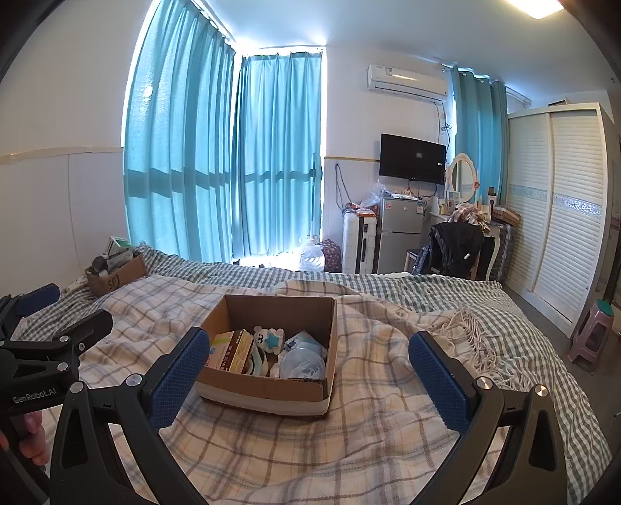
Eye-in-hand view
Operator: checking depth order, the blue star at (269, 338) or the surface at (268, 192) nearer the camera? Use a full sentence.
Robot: Looking at the blue star at (269, 338) and the surface at (268, 192), the camera sits closer to the blue star at (269, 338).
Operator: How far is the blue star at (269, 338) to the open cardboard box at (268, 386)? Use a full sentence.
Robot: The straight-line distance between the blue star at (269, 338) and the open cardboard box at (268, 386) is 16 cm.
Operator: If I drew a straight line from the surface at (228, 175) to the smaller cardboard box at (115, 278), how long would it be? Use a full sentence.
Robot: The estimated distance from the smaller cardboard box at (115, 278) to the surface at (228, 175) is 188 cm.
